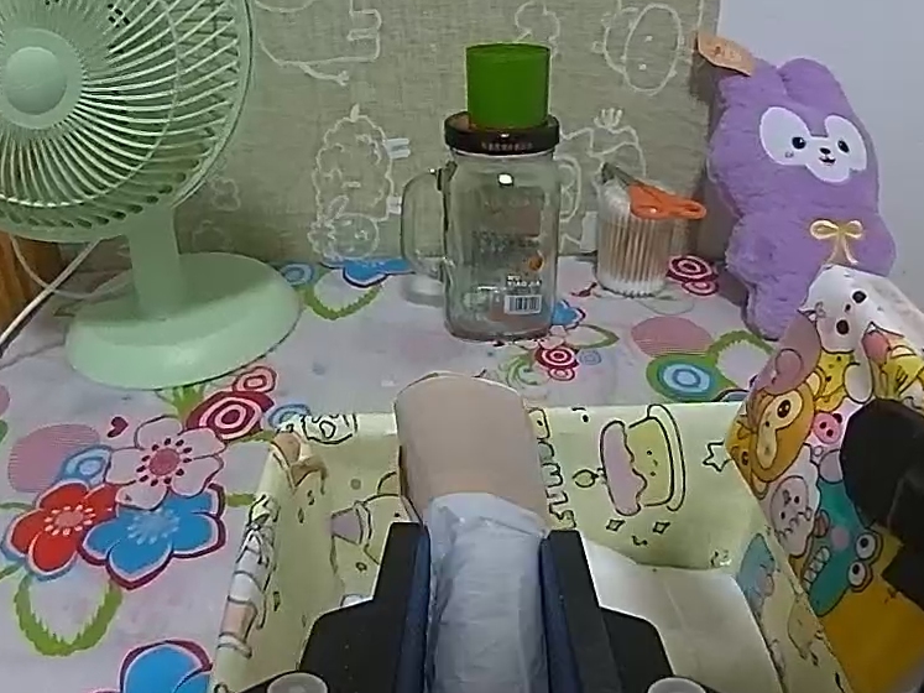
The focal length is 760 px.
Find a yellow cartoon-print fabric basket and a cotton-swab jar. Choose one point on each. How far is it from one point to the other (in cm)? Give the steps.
Yellow cartoon-print fabric basket: at (630, 465), depth ~ 27.3 cm
Cotton-swab jar: at (636, 236), depth ~ 53.8 cm
Gap across the image ~ 13.8 cm
Depth gap = 53.8 - 27.3 = 26.5 cm
Distance = sqrt(gap across the image**2 + depth gap**2) = sqrt(13.8**2 + 26.5**2) = 29.9 cm
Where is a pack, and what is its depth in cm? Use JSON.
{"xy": [828, 465], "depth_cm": 13.1}
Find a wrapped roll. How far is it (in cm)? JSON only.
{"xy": [475, 602], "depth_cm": 10.3}
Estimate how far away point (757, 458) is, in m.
0.152
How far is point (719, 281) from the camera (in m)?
0.583
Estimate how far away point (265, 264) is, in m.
0.563
